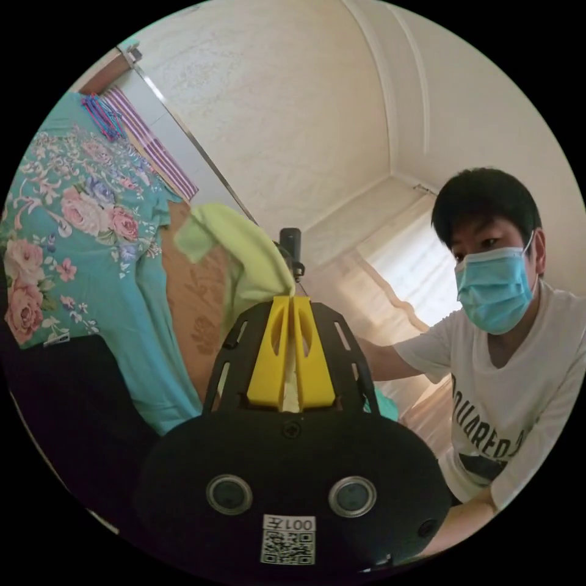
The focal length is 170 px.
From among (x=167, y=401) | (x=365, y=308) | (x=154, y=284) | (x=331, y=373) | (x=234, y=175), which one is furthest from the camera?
(x=365, y=308)

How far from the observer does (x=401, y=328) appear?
153.0cm

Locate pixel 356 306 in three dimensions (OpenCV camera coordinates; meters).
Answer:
(0.606, 0.083, 1.691)

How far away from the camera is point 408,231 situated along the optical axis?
5.621 ft

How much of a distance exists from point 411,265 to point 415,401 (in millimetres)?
1394

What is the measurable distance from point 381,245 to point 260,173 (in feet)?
4.878

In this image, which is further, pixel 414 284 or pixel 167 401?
pixel 414 284

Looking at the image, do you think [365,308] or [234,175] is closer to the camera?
[234,175]

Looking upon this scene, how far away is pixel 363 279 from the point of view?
1762 mm

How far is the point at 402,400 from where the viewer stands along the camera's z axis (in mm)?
1218

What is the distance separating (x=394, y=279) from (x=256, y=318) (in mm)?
1895

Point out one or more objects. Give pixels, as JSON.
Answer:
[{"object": "yellow hoodie", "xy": [244, 263]}, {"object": "white T-shirt", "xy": [518, 390]}]

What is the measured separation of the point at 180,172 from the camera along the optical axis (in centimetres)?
80.2

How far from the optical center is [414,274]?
1590mm

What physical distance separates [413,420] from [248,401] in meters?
1.885

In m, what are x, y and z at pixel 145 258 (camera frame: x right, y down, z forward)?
(-0.506, -0.132, 0.433)

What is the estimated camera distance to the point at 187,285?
0.589 m

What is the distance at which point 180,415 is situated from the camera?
26.6cm
